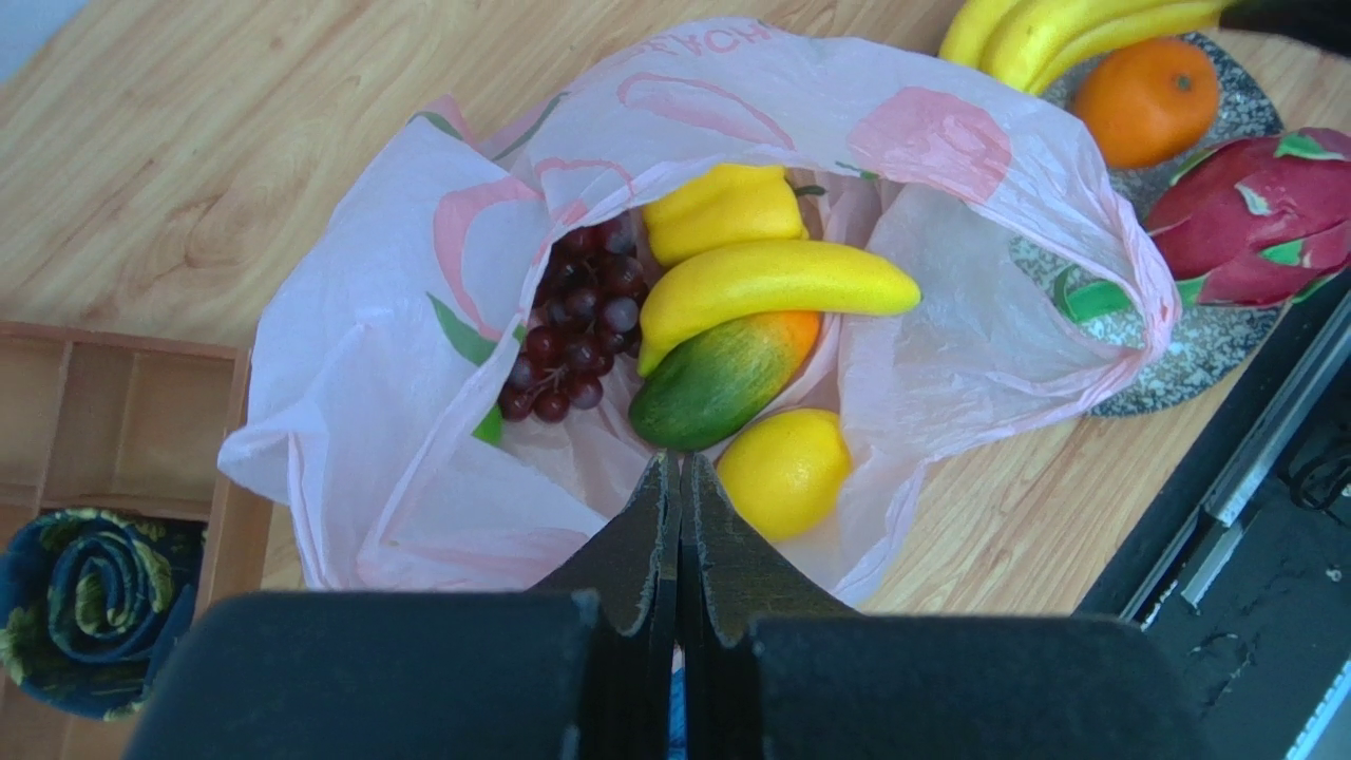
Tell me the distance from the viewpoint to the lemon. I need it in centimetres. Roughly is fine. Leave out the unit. 36
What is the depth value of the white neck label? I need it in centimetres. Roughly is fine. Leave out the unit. No white neck label in view.
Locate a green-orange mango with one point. 722,380
